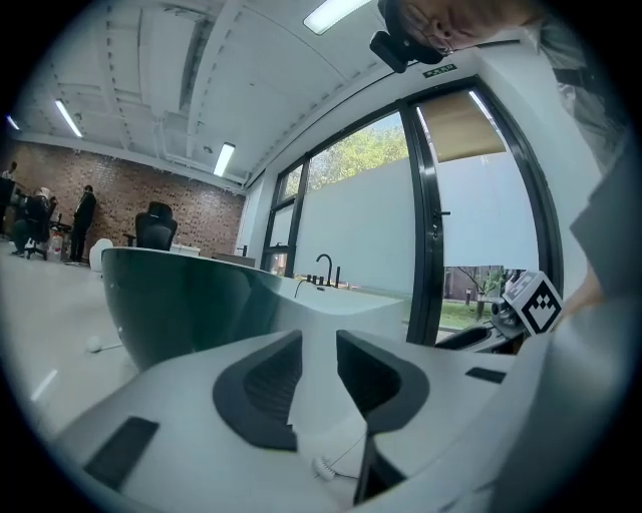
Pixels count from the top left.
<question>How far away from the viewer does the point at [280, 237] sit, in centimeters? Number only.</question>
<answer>284</answer>
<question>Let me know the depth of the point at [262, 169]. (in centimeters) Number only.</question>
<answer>347</answer>
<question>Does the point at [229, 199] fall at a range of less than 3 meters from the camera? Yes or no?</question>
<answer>No</answer>
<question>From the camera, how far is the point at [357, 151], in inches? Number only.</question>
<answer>73</answer>
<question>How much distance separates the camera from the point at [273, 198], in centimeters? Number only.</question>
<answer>335</answer>
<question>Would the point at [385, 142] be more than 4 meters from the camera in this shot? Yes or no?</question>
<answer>No</answer>
